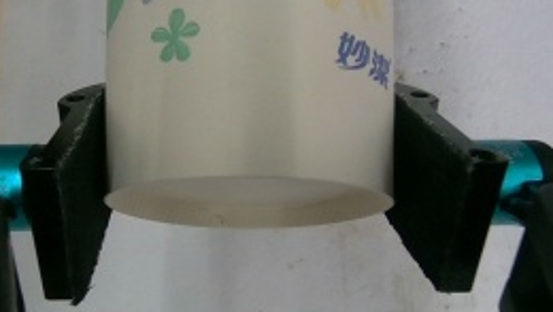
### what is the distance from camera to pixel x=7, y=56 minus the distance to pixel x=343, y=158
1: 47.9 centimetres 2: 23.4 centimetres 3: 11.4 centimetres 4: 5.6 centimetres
3: 11.4 centimetres

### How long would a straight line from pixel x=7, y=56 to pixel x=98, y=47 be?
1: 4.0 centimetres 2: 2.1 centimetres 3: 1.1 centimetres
1: 4.0 centimetres

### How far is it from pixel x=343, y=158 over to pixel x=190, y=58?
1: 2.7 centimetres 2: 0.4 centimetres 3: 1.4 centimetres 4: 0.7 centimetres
1: 2.7 centimetres

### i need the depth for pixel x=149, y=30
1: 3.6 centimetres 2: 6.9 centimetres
2: 6.9 centimetres

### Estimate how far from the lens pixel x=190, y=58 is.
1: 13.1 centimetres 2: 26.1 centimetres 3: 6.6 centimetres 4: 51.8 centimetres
3: 6.6 centimetres

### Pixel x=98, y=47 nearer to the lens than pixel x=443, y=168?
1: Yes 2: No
2: No

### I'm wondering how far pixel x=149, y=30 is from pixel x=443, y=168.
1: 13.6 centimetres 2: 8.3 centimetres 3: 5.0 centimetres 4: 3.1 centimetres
3: 5.0 centimetres

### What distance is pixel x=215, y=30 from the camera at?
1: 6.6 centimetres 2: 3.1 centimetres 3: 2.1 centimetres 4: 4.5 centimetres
1: 6.6 centimetres

